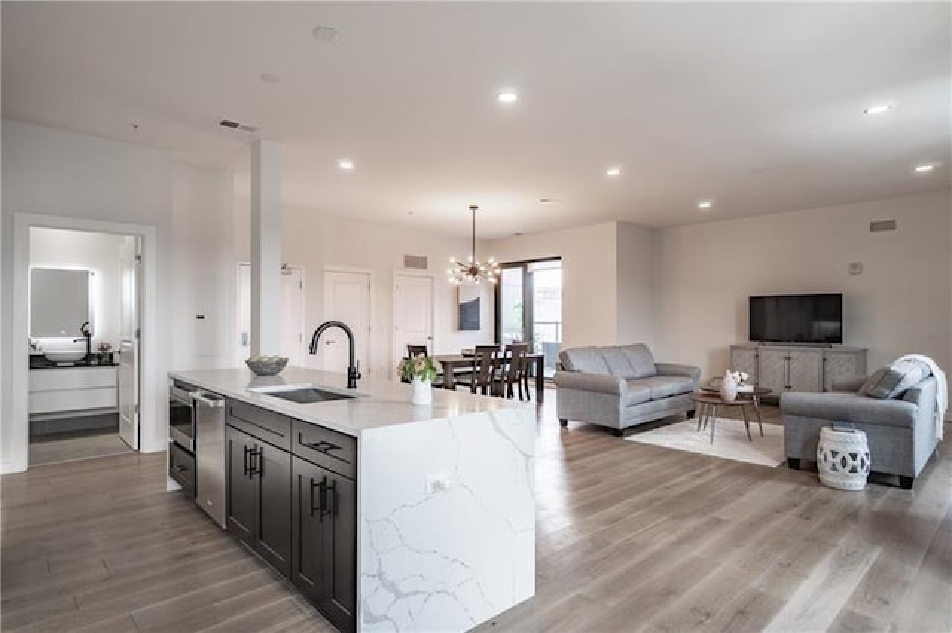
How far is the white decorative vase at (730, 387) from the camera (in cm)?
539.1
